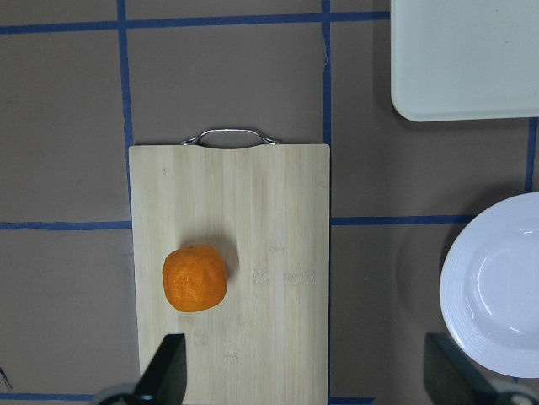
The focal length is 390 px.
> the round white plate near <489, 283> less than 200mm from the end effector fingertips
No.
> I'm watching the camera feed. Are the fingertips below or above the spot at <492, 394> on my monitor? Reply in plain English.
In the image, the fingertips are above the spot at <492, 394>.
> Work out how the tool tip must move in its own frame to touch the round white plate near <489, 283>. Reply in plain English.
The TCP reaches the round white plate near <489, 283> after a tool-frame translation of 248mm right, 73mm down and 306mm forward.
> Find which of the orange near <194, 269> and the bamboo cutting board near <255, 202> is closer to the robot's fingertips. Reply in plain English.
Of the orange near <194, 269> and the bamboo cutting board near <255, 202>, the fingers are closer to the orange.
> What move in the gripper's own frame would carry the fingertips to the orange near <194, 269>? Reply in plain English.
Using the gripper's own axes, the move from the fingertips to the orange near <194, 269> is 98mm left, 42mm down and 254mm forward.
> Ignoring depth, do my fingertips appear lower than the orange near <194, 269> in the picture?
Yes.
